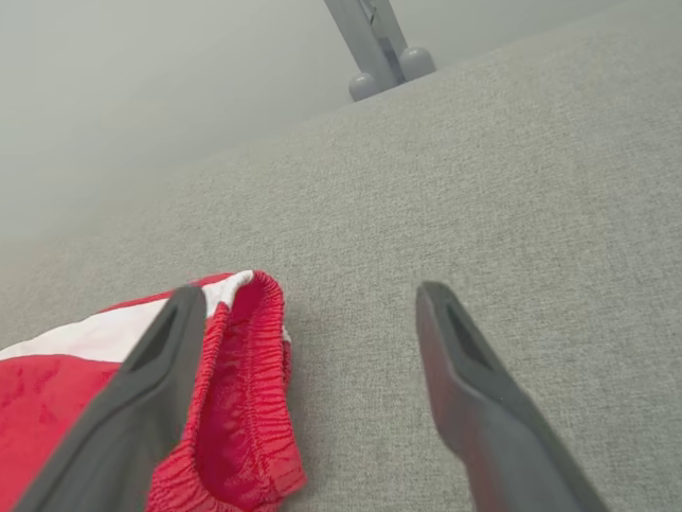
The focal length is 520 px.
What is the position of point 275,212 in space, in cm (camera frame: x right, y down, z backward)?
(-4.4, -2.8, -35.1)

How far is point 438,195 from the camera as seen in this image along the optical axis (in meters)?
0.29

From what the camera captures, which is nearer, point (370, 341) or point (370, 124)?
point (370, 341)

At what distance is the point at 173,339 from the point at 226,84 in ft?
2.24

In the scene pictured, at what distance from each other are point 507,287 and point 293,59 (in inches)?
20.98

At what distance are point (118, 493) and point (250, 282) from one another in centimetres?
16.9

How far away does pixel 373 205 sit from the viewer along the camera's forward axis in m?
0.31

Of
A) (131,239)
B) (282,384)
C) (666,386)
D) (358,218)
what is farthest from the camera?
(131,239)

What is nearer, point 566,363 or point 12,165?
point 566,363

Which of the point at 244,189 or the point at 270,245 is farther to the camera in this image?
the point at 244,189

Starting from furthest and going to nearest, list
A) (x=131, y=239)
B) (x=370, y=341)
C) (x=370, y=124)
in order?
(x=131, y=239), (x=370, y=124), (x=370, y=341)

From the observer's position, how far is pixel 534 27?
629mm

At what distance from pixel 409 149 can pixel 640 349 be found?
0.18 m

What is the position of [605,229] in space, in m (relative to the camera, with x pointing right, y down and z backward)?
(0.113, -0.011, -0.232)

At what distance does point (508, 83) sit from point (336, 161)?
4.83 inches

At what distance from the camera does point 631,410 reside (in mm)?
185

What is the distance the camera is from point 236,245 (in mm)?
346

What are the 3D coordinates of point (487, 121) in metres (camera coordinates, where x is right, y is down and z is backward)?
(0.088, -0.080, -0.316)

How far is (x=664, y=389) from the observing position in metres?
0.18

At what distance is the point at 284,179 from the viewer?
378 millimetres

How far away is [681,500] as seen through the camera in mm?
165

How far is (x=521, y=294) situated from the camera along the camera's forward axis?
0.751 feet

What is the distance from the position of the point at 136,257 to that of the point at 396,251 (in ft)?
0.73
